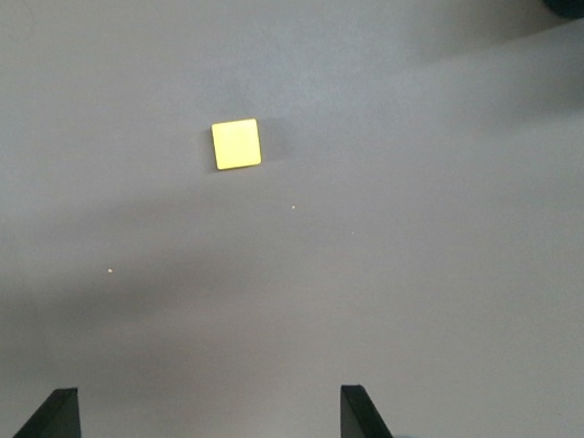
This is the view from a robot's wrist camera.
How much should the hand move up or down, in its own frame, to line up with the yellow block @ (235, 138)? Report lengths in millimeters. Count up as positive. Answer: 125
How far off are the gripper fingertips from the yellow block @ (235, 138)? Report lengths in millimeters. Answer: 370
